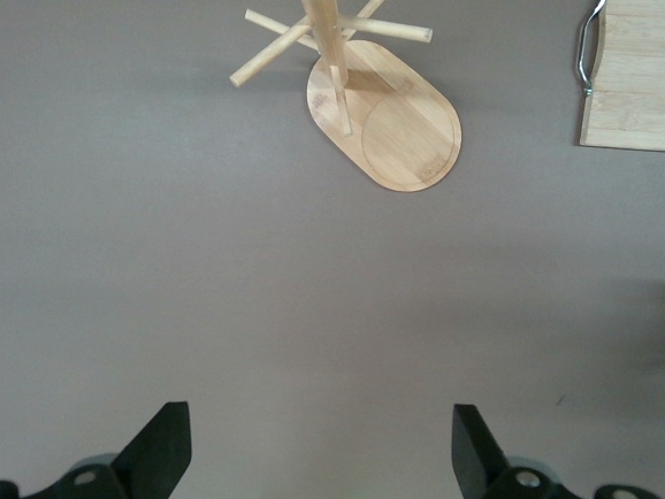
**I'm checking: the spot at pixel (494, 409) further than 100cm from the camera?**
nope

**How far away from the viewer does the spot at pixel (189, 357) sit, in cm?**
About 65.0cm from the camera.

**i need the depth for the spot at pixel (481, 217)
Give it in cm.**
Estimated at 59.5cm.

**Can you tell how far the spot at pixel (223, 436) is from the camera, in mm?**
Roughly 665mm.

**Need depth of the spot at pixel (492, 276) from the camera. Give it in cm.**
It's roughly 60.5cm from the lens.

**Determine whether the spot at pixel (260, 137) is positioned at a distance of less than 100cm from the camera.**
yep

